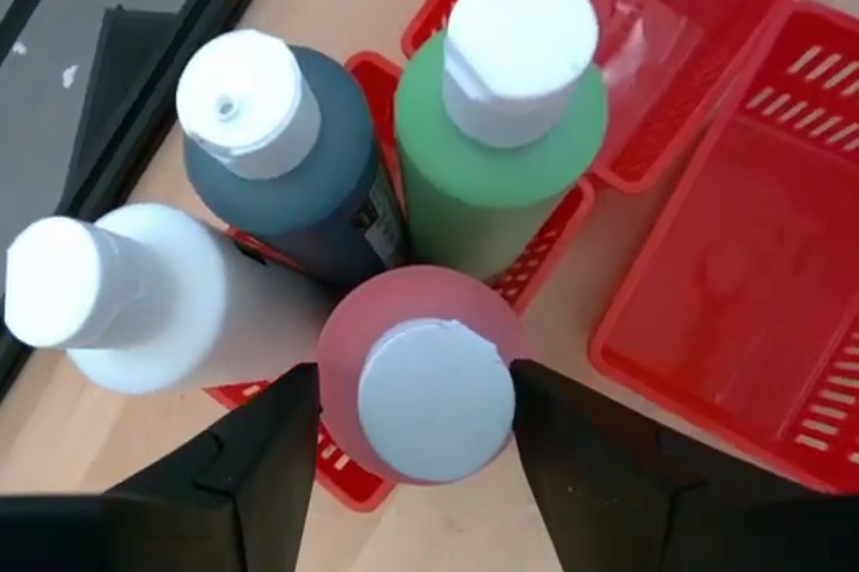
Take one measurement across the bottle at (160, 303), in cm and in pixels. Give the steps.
Actual size ≈ 4.6 cm
Opposite edges: (114, 391), (202, 223)
Size in the image = sqrt((202 - 114)^2 + (391 - 223)^2) = 190 px
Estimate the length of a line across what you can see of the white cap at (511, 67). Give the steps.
Actual size ≈ 2.5 cm
Opposite edges: (444, 67), (587, 67)
Size in the image = 587 - 444 = 143 px
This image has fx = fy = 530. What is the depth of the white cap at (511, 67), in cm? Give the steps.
Distance from the camera = focal length * actual size / size in the image = 530 * 2.5 / 143 = 9.3 cm
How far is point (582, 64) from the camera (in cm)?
9.1
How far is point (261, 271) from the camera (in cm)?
14.8
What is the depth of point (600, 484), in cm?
7.2
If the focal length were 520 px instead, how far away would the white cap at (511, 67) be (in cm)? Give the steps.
Distance from the camera = focal length * actual size / size in the image = 520 * 2.5 / 143 = 9.1 cm
